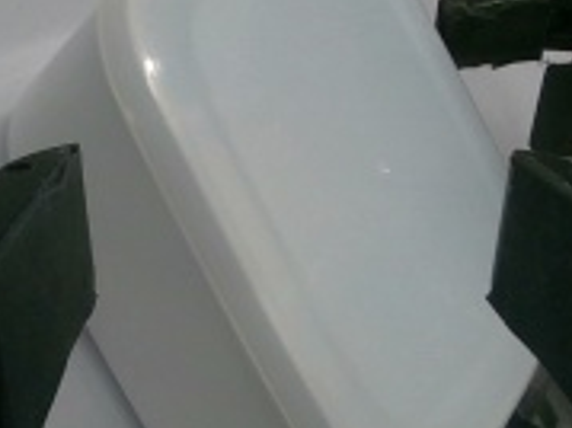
How far from the surface at (480, 94) is the surface at (244, 180)? A rough figure will do. Use a full sentence.

The direct distance between the surface at (244, 180) and the surface at (480, 94) works out to 11 inches.

Compared to the box wall seen at (132, 295), how much farther from the lens is the surface at (480, 94)? A rough figure will do. Use a full sentence.

In this image, the surface at (480, 94) is behind the box wall seen at (132, 295) by roughly 9 inches.

closer to camera: the surface at (535, 273) or the surface at (36, 135)? Use a full sentence.

Looking at the surface at (535, 273) and the surface at (36, 135), the camera sits closer to the surface at (535, 273).

